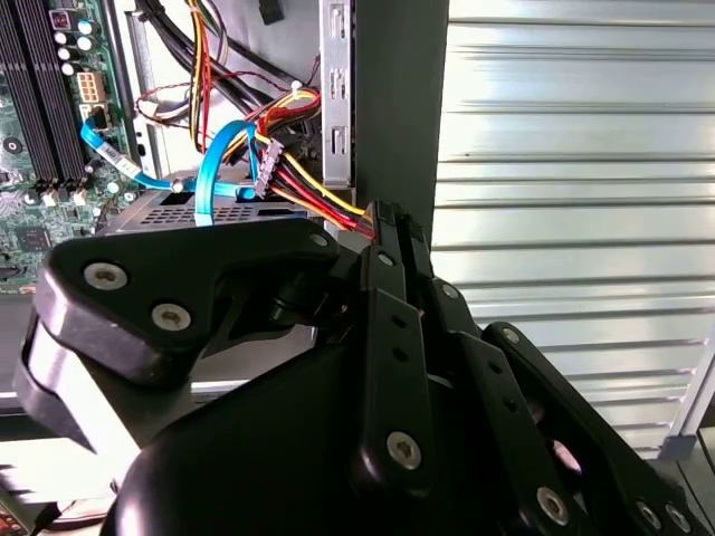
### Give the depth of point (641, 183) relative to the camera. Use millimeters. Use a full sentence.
Measured from the camera, point (641, 183) is 389 mm away.

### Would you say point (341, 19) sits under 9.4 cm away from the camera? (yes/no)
no

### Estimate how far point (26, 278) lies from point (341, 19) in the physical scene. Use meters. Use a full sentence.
The direct distance between point (341, 19) and point (26, 278) works out to 0.342 m.

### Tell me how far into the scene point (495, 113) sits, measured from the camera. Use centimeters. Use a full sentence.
The distance from the camera to point (495, 113) is 35.3 cm.

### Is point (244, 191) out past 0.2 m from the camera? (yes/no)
yes

